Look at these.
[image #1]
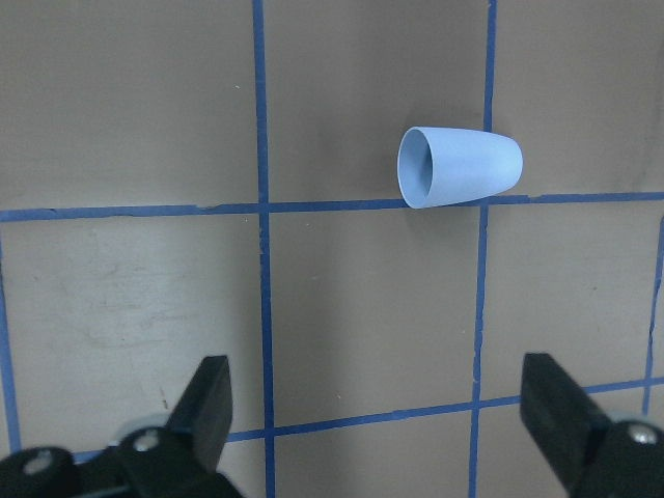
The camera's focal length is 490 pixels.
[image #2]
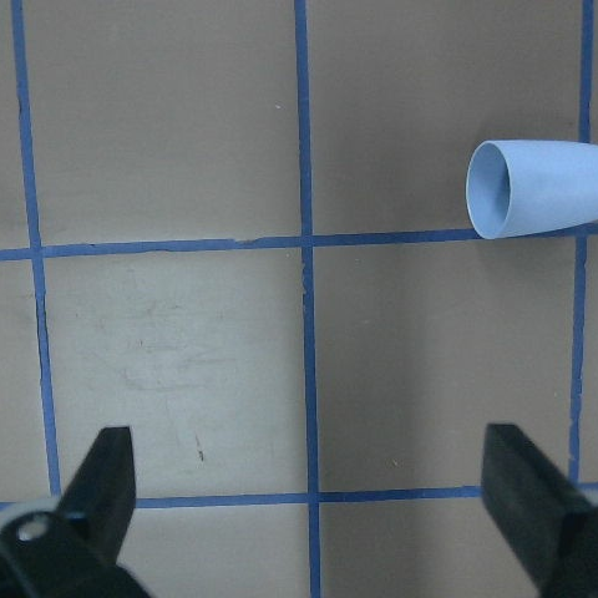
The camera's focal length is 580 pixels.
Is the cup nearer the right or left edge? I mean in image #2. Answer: Right
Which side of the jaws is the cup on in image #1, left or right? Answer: Right
